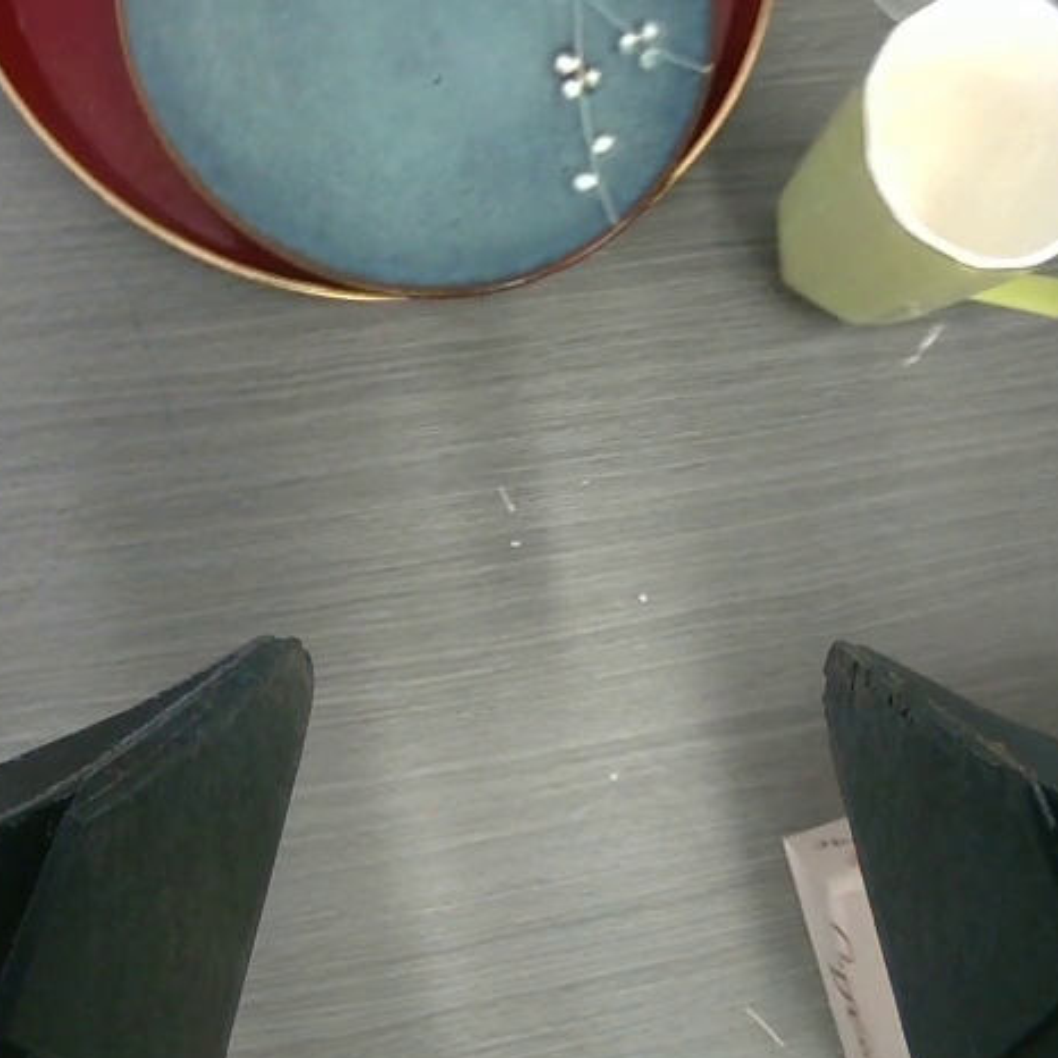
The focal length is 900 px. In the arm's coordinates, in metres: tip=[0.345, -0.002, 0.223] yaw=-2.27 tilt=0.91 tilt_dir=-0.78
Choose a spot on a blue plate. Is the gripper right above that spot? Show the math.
Blue plate: pixel (414, 146)
Going straight down, the gripper lands at: (517, 609)
Gap right in the image ≈ -0.040 m
Gap up in the image ≈ 0.174 m
Image right, in the arm's axes = (cos(yaw), sin(yaw)) = (cos(-2.27), sin(-2.27)) = (-0.644, -0.765)
Image up, in the arm's axes = (-sin(yaw), cos(yaw)) = (0.765, -0.644)
Move = gap right · image right + gap up · image up = -0.040 · (-0.644, -0.765) + 0.174 · (0.765, -0.644) = (0.159, -0.081) m
New position = tip + move = (0.345, -0.002) + (0.159, -0.081) = (0.504, -0.083) m
Distance to move = √(0.159² + (-0.081)²) = 0.178 m
Lined up (within 0.02 m)? 0.178 ≥ 0.02, so no
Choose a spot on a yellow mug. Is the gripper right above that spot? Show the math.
Yellow mug: pixel (970, 164)
Going straight down, the gripper lands at: (517, 609)
Gap right in the image ≈ 0.142 m
Gap up in the image ≈ 0.147 m
Image right, in the arm's axes = (cos(yaw), sin(yaw)) = (cos(-2.27), sin(-2.27)) = (-0.644, -0.765)
Image up, in the arm's axes = (-sin(yaw), cos(yaw)) = (0.765, -0.644)
Move = gap right · image right + gap up · image up = 0.142 · (-0.644, -0.765) + 0.147 · (0.765, -0.644) = (0.021, -0.203) m
New position = tip + move = (0.345, -0.002) + (0.021, -0.203) = (0.366, -0.205) m
Distance to move = √(0.021² + (-0.203)²) = 0.204 m
Lined up (within 0.02 m)? 0.204 ≥ 0.02, so no
